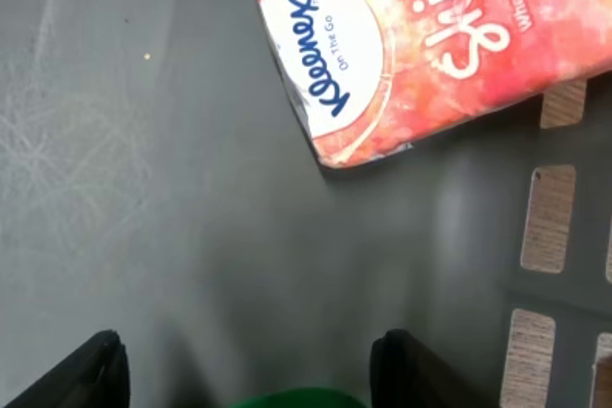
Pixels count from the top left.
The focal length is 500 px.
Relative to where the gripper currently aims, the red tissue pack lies 0.045 metres to the right and 0.056 metres up.
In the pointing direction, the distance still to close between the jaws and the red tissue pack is 0.035 metres.
